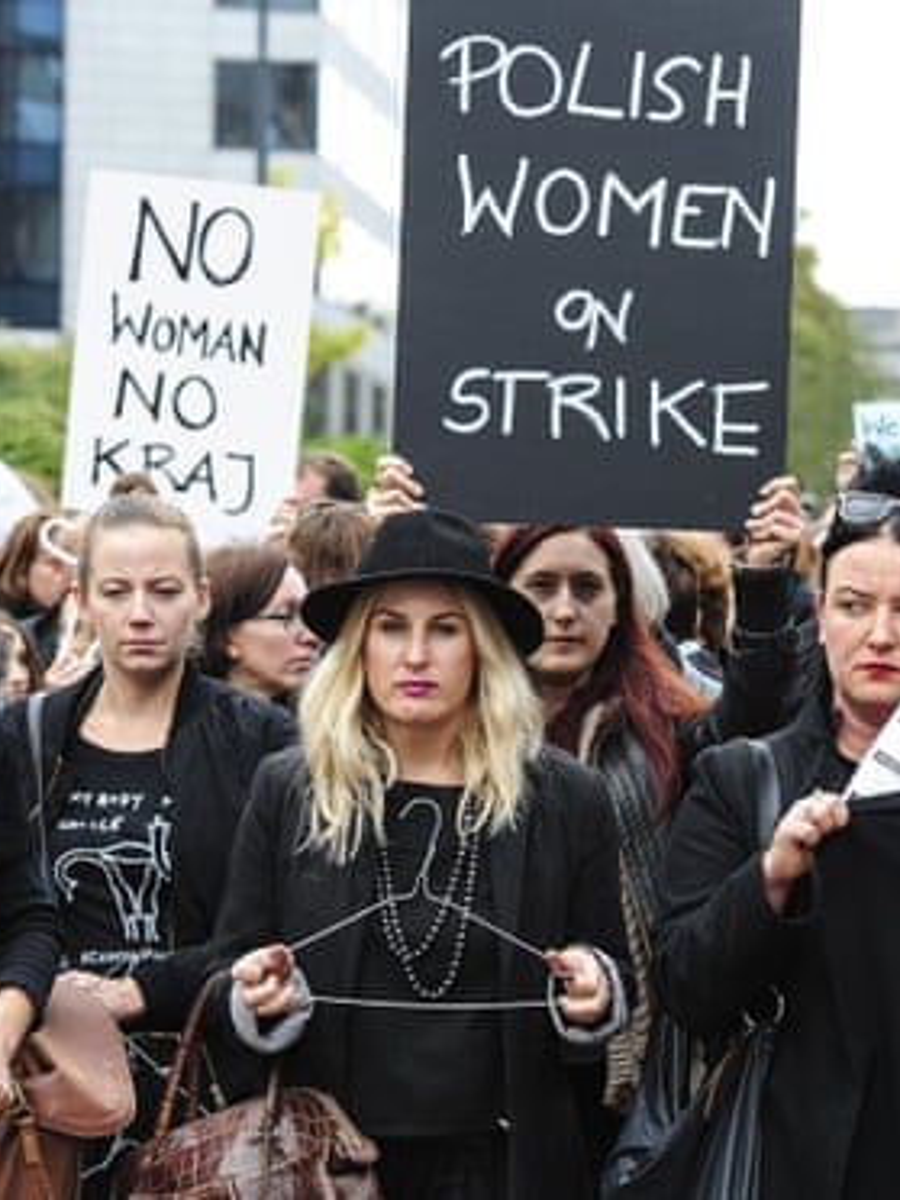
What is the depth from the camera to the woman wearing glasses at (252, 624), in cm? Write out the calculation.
Edge pixels: (271, 542), (272, 702)
Actual size across the line of sight ≈ 36.7 cm
Apparent size = √((272 - 271)² + (702 - 542)²) = 160 px
Focal length ≈ 2950 px
Depth = focal length × actual size / apparent size = 2950 × 36.7 / 160 = 676.7 cm
